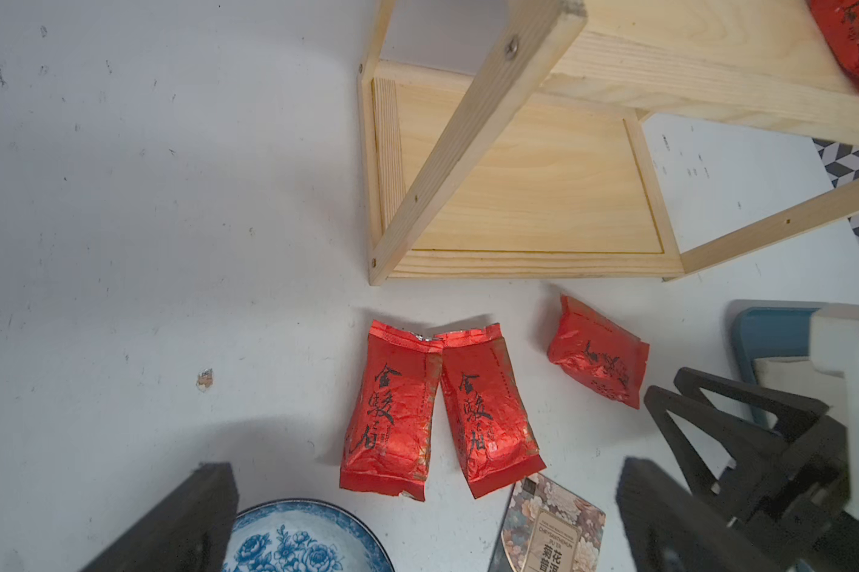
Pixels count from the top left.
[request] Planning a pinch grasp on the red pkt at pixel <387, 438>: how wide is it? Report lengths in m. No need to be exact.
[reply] 0.05 m
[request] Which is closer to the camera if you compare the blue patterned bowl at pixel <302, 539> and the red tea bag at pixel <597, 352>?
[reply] the blue patterned bowl
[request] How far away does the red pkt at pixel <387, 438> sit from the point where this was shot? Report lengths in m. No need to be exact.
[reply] 0.26 m
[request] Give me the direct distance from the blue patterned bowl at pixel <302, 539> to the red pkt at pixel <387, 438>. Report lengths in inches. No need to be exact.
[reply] 3 in
